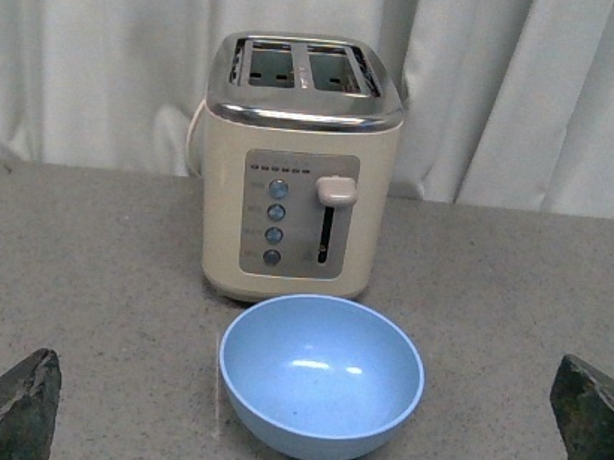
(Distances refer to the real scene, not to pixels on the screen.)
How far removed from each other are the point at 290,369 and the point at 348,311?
0.06m

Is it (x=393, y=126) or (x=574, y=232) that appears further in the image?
(x=574, y=232)

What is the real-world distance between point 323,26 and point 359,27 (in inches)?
1.45

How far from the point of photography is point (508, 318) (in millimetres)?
555

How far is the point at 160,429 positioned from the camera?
1.290 ft

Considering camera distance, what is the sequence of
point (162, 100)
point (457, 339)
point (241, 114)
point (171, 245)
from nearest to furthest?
point (241, 114) → point (457, 339) → point (171, 245) → point (162, 100)

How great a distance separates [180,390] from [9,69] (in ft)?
1.56

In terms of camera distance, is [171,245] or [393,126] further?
[171,245]

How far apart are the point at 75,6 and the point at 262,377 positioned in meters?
0.46

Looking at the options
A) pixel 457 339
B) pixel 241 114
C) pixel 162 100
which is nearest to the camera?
pixel 241 114

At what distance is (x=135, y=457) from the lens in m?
0.37

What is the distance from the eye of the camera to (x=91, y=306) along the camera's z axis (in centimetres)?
49.8

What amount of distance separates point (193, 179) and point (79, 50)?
7.77 inches

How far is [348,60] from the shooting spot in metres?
0.55

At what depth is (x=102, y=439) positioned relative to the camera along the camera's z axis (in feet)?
1.24

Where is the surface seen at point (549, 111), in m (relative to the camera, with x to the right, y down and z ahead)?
(0.256, -0.126, 0.669)

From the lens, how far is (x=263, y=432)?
0.35 meters

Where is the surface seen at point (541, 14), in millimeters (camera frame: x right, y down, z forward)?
(226, -209, 615)

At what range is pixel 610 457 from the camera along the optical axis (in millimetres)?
86

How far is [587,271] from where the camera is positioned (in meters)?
0.65

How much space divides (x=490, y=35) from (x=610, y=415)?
628 mm

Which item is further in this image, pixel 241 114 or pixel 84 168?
pixel 84 168

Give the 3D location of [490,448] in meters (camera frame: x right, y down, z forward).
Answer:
(0.126, 0.151, 0.417)
